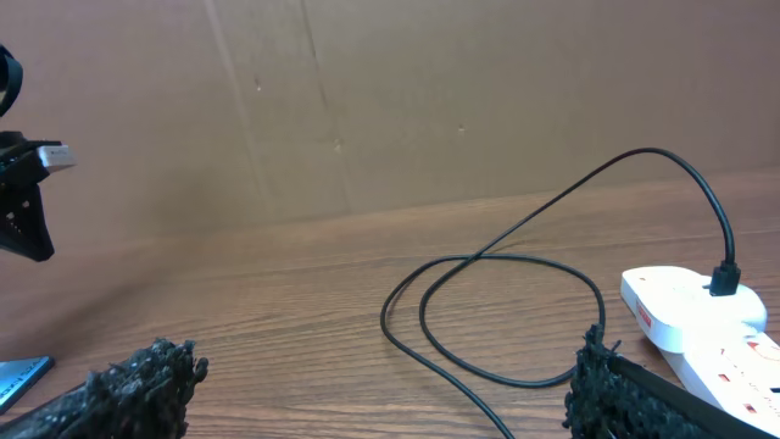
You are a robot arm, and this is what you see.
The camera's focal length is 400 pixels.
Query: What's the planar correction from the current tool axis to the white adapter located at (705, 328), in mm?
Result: 214 millimeters right; 106 millimeters down
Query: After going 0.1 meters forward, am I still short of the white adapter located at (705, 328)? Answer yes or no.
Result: yes
